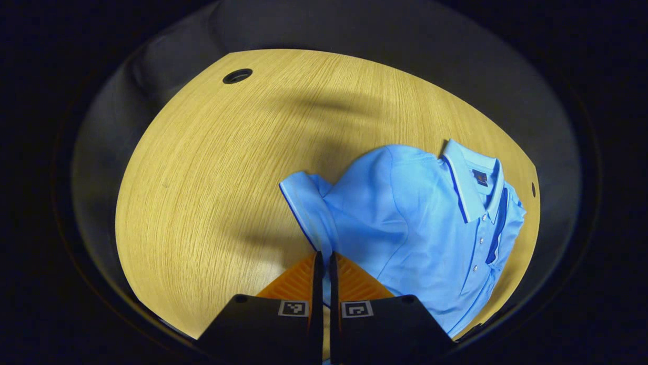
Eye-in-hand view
What's the depth of the point at (x=388, y=168) in this frame? -> about 166 mm
The light blue shirt @ (x=410, y=228): less than 80 mm from camera? Reply YES or NO. -> NO
Need depth of the worktop @ (x=210, y=176) from the camera. -> about 158 mm
how about the short sleeve @ (x=305, y=202), is it farther than 210 mm from the camera
Reply YES or NO. -> NO
In terms of distance to the camera, which is greater: the point at (x=423, y=227) or the point at (x=306, y=278)? -> the point at (x=423, y=227)
